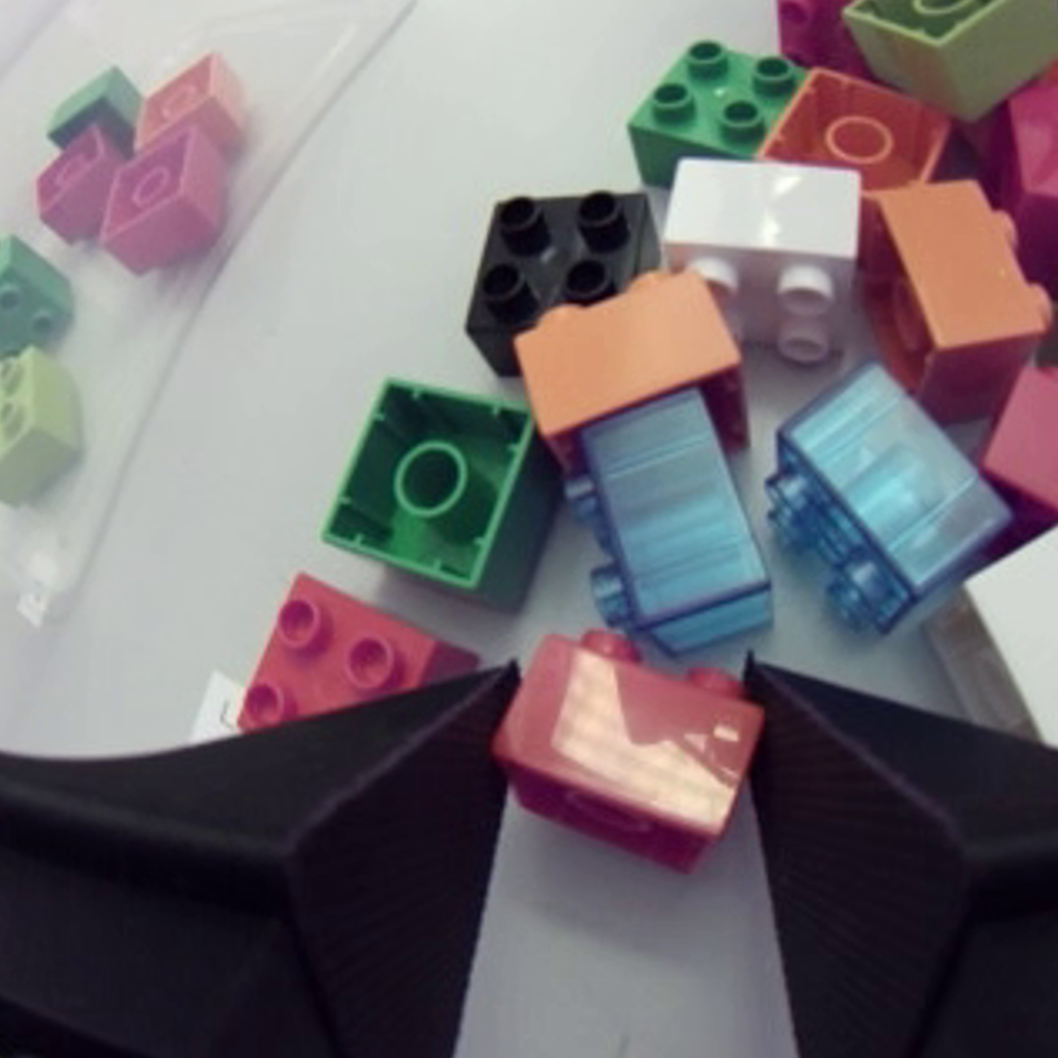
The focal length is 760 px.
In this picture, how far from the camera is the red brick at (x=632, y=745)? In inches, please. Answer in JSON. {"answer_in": 3.5}
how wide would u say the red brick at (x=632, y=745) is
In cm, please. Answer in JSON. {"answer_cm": 3.0}
